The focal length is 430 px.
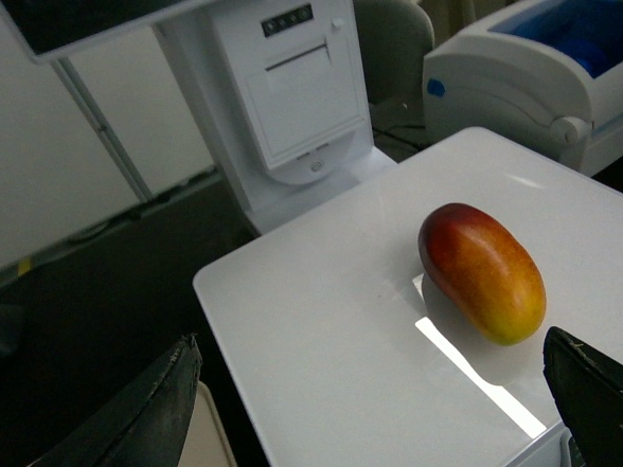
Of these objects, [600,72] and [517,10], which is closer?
[600,72]

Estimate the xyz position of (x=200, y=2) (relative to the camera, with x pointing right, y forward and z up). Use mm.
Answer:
(-78, 309, 164)

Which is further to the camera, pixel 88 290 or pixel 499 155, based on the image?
pixel 88 290

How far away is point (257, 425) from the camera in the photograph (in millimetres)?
279

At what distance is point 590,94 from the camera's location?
38.7cm

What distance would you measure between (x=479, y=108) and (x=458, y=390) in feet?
1.077

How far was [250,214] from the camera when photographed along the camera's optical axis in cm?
49.7

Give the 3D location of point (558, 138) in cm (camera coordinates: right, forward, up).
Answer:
(24.5, 41.0, 9.5)

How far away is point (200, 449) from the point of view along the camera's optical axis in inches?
13.94

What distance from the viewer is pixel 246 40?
0.368m

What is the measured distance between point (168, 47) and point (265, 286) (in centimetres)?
22.6

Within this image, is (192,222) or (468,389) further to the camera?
(192,222)

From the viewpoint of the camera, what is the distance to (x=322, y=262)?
37.9 cm

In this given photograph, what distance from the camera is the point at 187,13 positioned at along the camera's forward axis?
339 mm

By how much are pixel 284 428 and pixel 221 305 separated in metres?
0.129

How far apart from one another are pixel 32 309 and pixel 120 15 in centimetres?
44.2

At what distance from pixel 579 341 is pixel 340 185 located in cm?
41.3

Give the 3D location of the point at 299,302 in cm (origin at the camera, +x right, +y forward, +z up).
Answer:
(-0.9, 35.1, -5.7)

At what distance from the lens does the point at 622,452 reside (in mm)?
72

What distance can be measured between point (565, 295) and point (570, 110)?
203 millimetres

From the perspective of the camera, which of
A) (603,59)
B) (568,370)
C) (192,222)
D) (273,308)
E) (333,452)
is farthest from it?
(192,222)

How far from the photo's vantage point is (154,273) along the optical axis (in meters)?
0.557

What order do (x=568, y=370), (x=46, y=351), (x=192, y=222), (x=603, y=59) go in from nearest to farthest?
(x=568, y=370) → (x=603, y=59) → (x=46, y=351) → (x=192, y=222)
